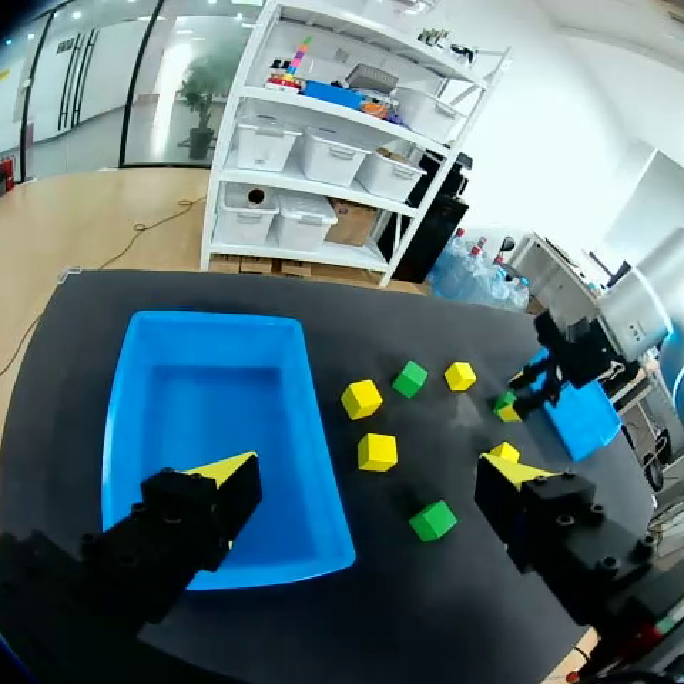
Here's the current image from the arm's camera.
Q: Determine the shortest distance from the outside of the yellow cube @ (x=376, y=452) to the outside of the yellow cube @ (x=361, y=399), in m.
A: 0.029 metres
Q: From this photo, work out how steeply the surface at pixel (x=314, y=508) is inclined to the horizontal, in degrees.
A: 85 deg
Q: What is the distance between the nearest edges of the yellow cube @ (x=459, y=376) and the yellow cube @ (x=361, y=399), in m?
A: 0.139 metres
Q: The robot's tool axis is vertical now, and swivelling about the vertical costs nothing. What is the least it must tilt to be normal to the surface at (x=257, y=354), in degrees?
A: 89 deg
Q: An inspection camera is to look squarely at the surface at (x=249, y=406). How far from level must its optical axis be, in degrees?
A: 89 deg
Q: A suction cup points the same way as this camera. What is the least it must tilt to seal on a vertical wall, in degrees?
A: 43 deg
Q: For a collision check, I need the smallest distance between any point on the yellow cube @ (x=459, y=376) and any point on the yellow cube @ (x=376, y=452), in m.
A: 0.158 metres
